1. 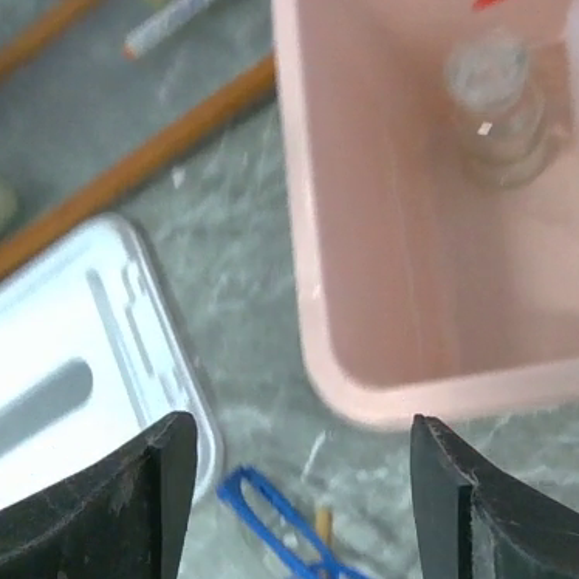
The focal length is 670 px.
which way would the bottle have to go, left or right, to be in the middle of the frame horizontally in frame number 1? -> left
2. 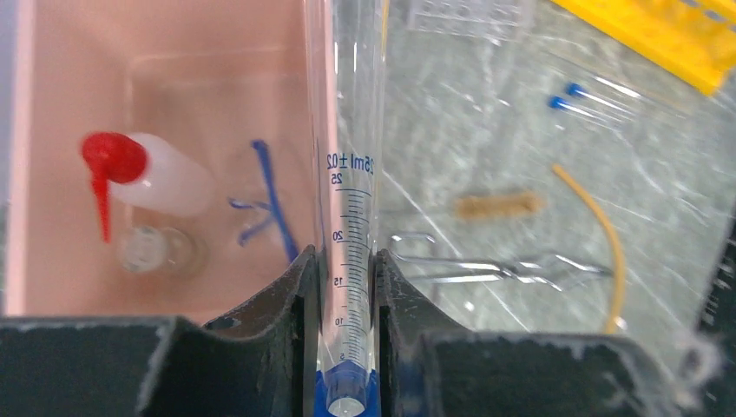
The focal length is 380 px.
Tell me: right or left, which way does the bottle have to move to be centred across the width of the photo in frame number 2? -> right
